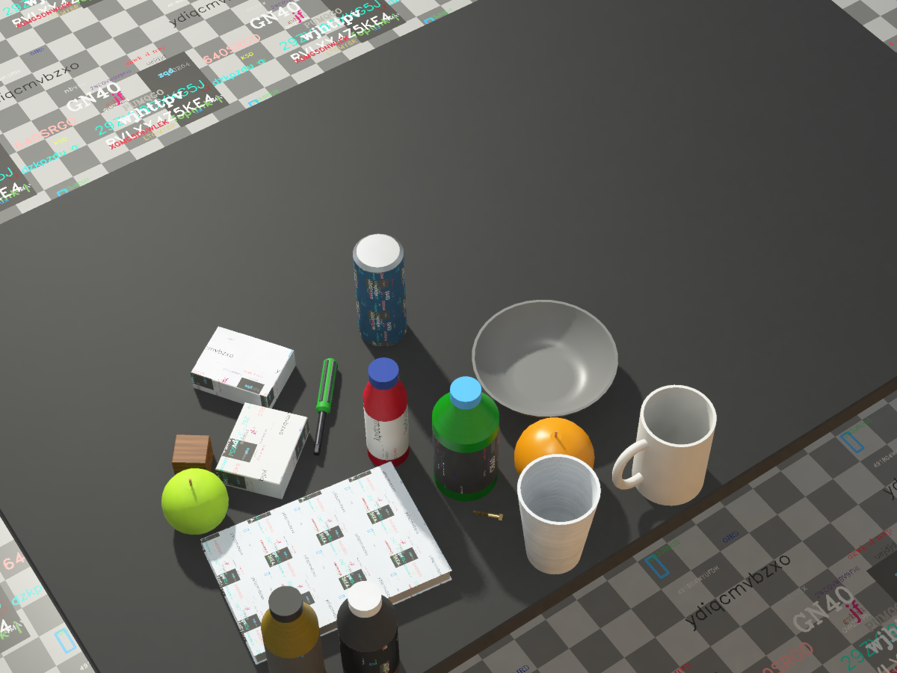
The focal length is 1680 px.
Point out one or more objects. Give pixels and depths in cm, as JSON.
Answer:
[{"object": "box", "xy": [263, 450], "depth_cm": 172.2}, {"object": "cube", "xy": [192, 452], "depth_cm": 171.3}]

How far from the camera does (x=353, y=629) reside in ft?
4.955

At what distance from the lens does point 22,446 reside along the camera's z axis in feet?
5.777

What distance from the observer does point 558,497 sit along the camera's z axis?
1658 millimetres

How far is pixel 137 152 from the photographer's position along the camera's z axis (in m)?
2.887

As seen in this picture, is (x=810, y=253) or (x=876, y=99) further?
(x=876, y=99)

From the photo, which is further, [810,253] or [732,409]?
[810,253]

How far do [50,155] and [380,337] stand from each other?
1265 millimetres

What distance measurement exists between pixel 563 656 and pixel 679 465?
0.725 meters

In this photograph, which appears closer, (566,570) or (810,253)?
(566,570)

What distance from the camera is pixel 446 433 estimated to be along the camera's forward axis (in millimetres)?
1635

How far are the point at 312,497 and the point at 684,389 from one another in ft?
1.274

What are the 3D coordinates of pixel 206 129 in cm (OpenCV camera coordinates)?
(-29.3, -25.0, 204.0)

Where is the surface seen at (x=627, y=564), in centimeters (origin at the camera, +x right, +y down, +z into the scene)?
(25.4, 32.4, 239.0)

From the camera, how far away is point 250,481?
1.709 m

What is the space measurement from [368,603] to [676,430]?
1.343 feet

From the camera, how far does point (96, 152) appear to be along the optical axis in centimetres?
288.9

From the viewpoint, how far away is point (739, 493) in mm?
2461
